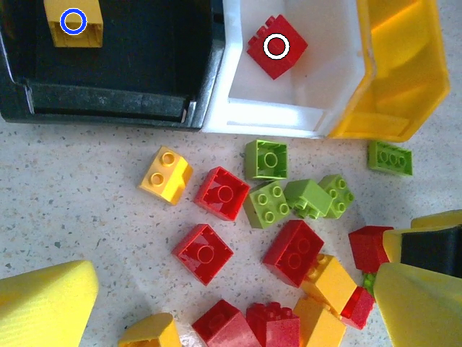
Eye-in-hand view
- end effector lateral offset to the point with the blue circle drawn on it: 10 centimetres left
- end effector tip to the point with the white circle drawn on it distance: 21 centimetres
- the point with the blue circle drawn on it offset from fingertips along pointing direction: 13 centimetres
